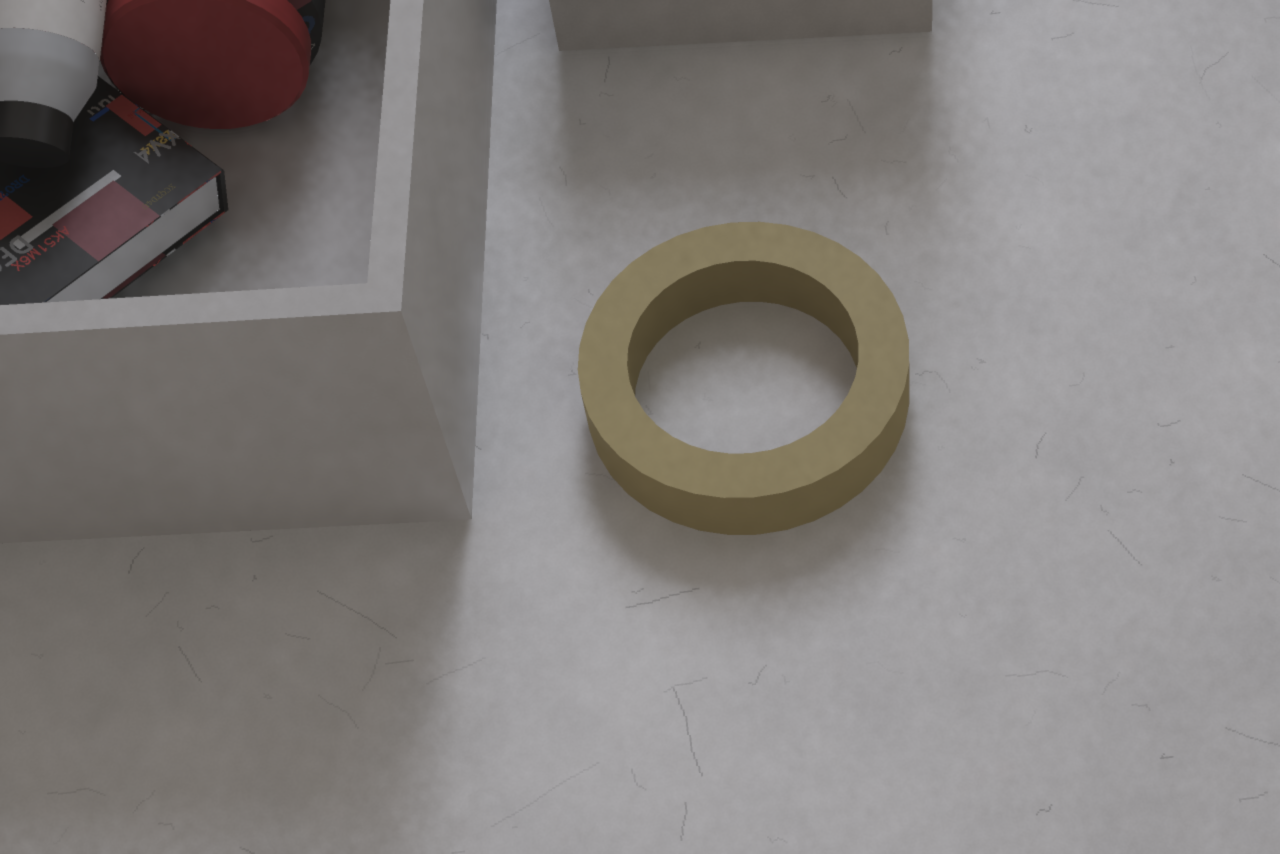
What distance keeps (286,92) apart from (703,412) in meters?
0.20

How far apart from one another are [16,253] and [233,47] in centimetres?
10.6

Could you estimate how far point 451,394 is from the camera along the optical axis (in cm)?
71.0

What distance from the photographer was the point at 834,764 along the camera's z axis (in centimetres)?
67.6

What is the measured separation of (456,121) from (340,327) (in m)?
0.13

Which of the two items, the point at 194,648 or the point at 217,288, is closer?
the point at 194,648

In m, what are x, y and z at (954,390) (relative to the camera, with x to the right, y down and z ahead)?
(0.105, -0.012, 0.742)

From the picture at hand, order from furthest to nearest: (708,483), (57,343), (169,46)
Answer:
1. (169,46)
2. (708,483)
3. (57,343)

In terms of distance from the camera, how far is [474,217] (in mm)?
775

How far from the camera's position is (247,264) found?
0.80 m

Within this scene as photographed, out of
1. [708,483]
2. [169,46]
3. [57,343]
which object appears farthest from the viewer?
[169,46]

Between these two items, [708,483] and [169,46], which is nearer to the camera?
[708,483]

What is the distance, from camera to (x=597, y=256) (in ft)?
2.58

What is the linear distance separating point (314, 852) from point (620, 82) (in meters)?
0.31

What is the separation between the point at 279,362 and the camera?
657 mm

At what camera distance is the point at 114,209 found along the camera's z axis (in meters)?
0.77

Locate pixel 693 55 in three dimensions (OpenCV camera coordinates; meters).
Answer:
(0.020, -0.139, 0.832)

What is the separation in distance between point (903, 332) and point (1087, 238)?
8.7 centimetres

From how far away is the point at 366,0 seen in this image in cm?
86.0

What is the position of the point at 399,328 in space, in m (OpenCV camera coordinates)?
(-0.069, -0.028, 0.642)

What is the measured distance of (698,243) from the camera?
756 mm

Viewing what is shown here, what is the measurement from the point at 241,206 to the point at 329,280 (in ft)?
0.17

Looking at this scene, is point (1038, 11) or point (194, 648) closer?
point (194, 648)
